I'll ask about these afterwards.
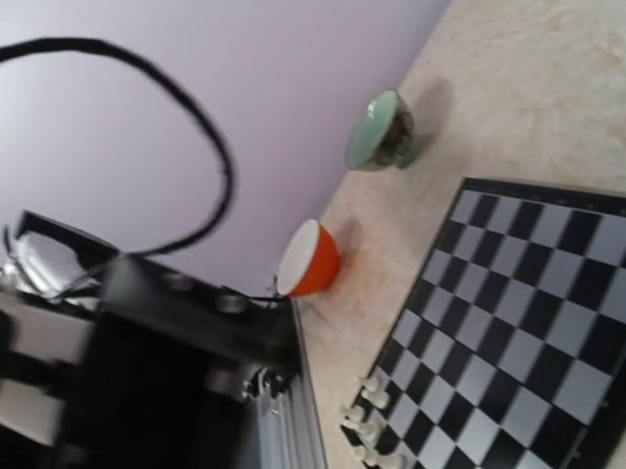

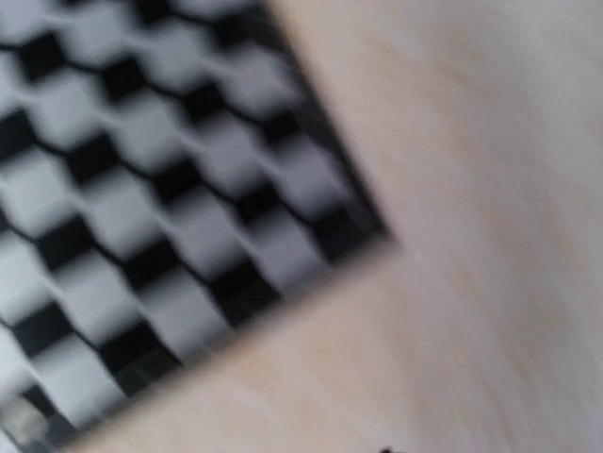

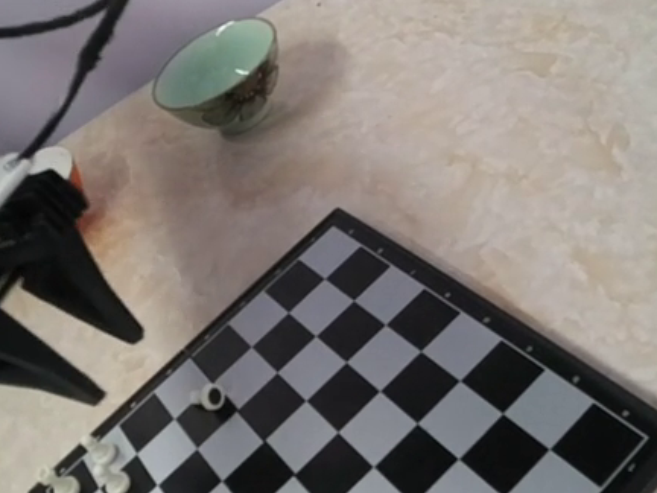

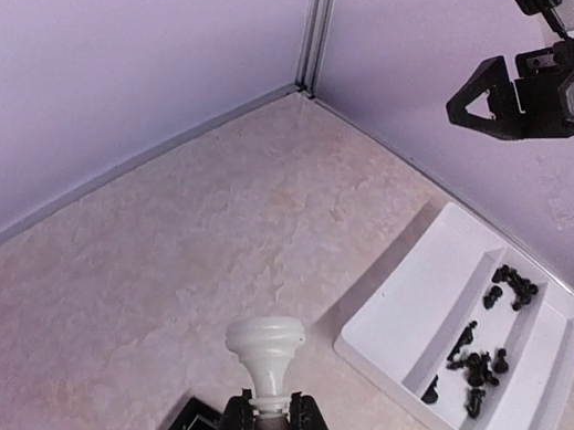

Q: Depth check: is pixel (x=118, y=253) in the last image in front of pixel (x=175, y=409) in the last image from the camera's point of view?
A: no
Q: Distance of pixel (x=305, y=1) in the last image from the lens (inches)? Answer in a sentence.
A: That's 23.9 inches.
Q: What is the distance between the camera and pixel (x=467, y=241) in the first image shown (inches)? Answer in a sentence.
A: Its depth is about 19.3 inches.
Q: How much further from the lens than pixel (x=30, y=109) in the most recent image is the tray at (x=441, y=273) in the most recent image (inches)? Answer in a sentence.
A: Depth difference is 3.7 inches.
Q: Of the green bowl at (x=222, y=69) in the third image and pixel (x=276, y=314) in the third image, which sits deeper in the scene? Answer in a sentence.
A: The green bowl at (x=222, y=69) in the third image is farther.
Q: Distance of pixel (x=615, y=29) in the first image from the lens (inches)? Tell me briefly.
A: Around 17.1 inches.
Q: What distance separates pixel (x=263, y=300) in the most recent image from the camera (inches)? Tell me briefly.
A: 16.2 inches, roughly.
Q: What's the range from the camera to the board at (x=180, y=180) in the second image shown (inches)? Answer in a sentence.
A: It's roughly 9.6 inches from the lens.
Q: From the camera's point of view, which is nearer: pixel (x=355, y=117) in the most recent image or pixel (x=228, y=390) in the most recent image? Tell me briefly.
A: Closer: pixel (x=228, y=390) in the most recent image
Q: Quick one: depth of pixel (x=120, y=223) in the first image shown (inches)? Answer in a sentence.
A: It's 37.4 inches away.
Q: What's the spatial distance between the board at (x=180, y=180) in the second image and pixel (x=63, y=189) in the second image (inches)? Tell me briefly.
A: Looks like 2.4 inches.
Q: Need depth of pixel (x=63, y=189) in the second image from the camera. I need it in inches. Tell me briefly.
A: 8.9 inches or so.
